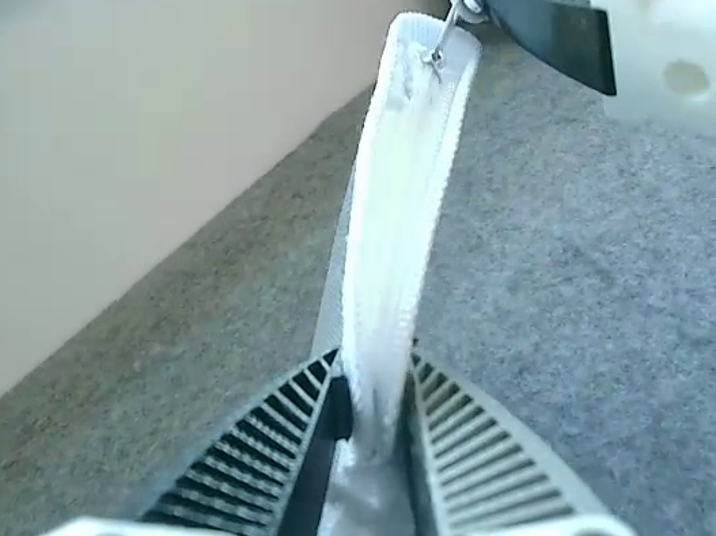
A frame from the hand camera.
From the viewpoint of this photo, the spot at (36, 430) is 41.5 cm away.
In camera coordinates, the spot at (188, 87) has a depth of 48.0 cm.
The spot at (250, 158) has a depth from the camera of 53.4 cm.
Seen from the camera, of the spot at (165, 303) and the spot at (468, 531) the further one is the spot at (165, 303).
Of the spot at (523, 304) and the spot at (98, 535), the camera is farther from the spot at (523, 304).
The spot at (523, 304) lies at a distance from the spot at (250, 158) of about 29.7 cm.
